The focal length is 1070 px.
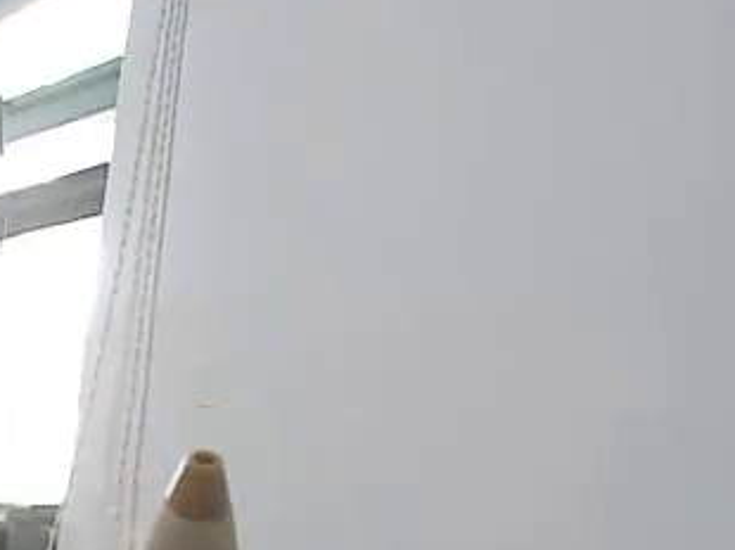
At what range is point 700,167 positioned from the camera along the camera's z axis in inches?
21.39

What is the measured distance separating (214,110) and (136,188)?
0.266 ft

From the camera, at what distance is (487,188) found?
0.60 metres

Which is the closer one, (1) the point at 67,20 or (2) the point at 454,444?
(2) the point at 454,444

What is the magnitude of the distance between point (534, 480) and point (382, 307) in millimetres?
137

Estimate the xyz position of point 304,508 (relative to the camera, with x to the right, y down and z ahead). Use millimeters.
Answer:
(-36, 136, 616)

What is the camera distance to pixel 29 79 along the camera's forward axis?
1052 mm

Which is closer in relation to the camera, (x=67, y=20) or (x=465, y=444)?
(x=465, y=444)

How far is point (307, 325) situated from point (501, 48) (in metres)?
0.19

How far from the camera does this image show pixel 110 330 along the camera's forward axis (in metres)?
0.74

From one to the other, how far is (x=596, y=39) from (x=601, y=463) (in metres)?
0.22

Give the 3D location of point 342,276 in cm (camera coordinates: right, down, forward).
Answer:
(-1.5, 0.1, 64.3)

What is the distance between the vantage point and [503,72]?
2.022 ft

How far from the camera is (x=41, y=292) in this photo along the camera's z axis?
0.98m

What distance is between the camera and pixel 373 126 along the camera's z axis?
0.66m

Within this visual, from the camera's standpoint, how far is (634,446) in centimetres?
52.1

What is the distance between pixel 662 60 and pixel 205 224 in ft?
0.99

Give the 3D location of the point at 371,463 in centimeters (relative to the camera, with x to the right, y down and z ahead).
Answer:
(0.2, 10.6, 60.0)

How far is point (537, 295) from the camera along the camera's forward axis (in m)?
0.57

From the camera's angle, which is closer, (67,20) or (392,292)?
(392,292)

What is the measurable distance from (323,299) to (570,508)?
198mm
